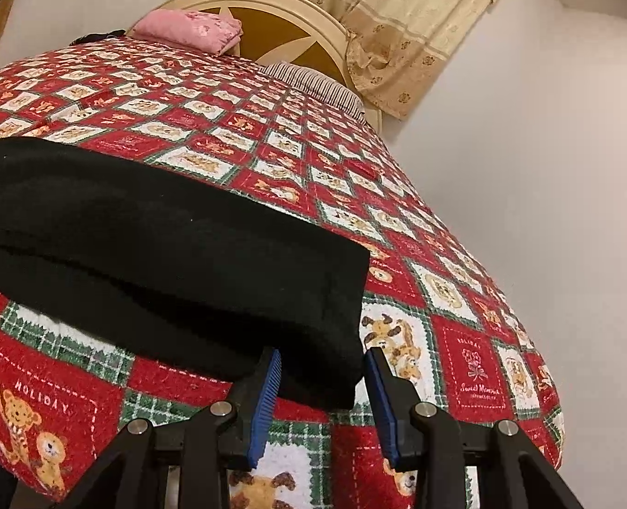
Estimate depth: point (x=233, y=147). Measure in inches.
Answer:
approx. 15.9 in
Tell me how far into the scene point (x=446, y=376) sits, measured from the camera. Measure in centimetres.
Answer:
approx. 17.2 cm
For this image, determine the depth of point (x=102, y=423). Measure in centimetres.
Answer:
approx. 7.6 cm
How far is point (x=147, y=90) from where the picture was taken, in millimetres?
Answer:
approx. 467 mm
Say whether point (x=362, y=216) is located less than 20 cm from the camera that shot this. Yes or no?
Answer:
no
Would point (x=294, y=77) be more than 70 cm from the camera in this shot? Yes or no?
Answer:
yes
